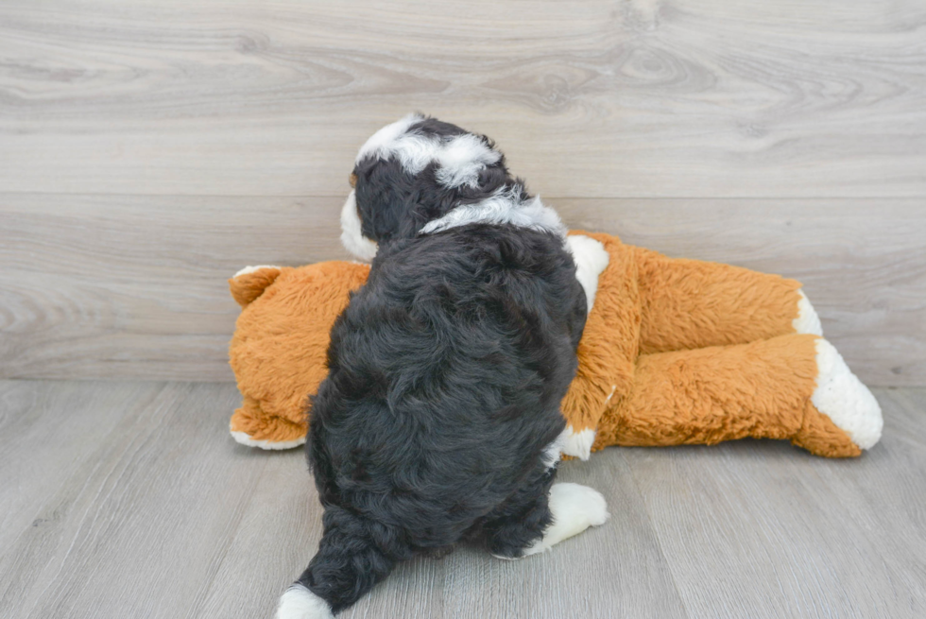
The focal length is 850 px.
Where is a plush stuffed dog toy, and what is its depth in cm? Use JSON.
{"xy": [625, 355], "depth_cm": 58.9}
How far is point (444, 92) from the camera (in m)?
0.64
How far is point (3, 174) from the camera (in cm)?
66.7
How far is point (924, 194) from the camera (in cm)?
65.4
